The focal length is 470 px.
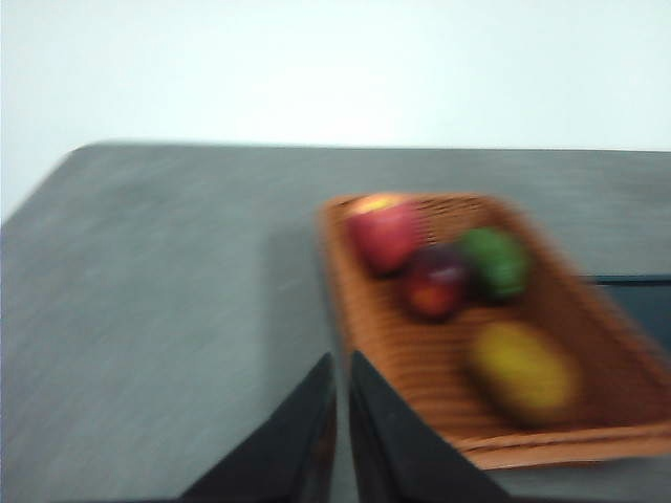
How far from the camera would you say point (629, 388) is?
0.998ft

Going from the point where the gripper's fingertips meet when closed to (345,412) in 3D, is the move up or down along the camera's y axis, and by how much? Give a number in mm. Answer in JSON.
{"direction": "down", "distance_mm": 80}

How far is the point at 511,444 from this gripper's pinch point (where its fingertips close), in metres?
0.165

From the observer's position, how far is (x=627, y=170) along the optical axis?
73.5 cm

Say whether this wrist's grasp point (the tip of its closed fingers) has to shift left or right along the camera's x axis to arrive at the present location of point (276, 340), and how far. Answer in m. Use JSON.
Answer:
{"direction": "left", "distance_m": 0.055}

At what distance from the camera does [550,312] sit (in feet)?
1.241

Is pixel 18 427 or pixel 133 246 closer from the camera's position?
pixel 18 427

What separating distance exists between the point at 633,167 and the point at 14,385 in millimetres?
832

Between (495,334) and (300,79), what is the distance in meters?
0.497

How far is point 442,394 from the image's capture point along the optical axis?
1.103ft

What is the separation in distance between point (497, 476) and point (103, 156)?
62.0 cm

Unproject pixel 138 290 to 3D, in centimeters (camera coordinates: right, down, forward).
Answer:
(-18.0, 3.4, 42.2)

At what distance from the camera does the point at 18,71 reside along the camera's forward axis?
0.629 m

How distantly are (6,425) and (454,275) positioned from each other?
322 mm

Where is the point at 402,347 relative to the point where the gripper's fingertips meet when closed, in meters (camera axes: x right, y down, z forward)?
(0.045, 0.045, 0.248)

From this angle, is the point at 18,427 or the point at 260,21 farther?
the point at 260,21

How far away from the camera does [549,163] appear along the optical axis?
0.738 meters

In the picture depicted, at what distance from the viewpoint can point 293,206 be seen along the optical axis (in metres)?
0.571

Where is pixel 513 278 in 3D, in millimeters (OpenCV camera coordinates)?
(139, 22, 391)

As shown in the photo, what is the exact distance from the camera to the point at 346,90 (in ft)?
2.284

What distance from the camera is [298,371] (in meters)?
0.355

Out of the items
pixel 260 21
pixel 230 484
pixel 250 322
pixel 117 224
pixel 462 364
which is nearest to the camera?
pixel 230 484

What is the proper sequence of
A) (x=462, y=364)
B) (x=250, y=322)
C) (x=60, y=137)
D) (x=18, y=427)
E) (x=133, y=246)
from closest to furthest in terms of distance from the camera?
(x=18, y=427)
(x=462, y=364)
(x=250, y=322)
(x=133, y=246)
(x=60, y=137)

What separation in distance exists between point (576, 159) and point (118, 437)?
2.419 feet

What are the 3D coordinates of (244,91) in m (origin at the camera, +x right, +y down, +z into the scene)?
(-0.140, -0.229, 0.679)

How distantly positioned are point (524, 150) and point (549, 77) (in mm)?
116

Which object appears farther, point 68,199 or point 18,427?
point 68,199
